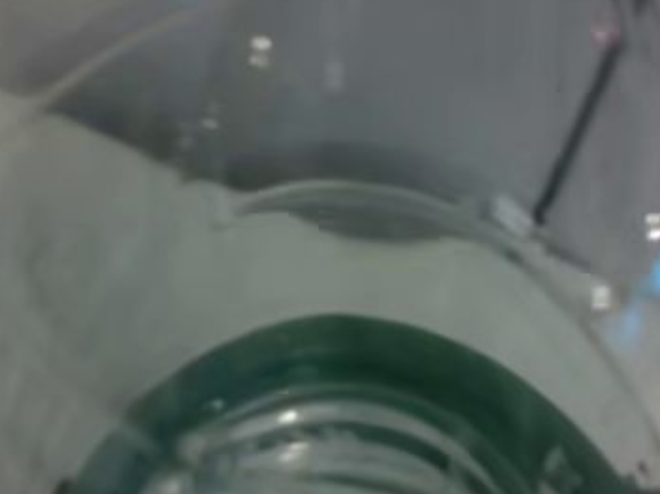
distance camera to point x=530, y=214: 0.363 meters.
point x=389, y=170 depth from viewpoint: 0.366 meters.
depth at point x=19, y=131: 0.351 meters.
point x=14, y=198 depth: 0.335 meters.
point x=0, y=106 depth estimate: 0.355 meters.
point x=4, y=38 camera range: 0.363 meters.
